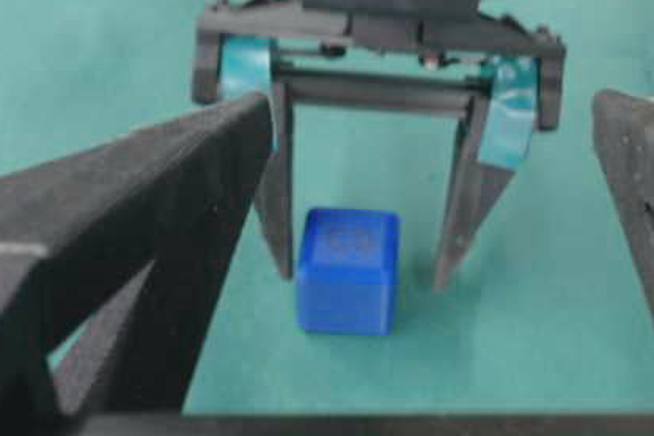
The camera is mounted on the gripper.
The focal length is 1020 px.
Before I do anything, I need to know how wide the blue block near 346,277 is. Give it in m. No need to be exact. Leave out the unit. 0.04
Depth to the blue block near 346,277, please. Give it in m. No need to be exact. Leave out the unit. 0.39
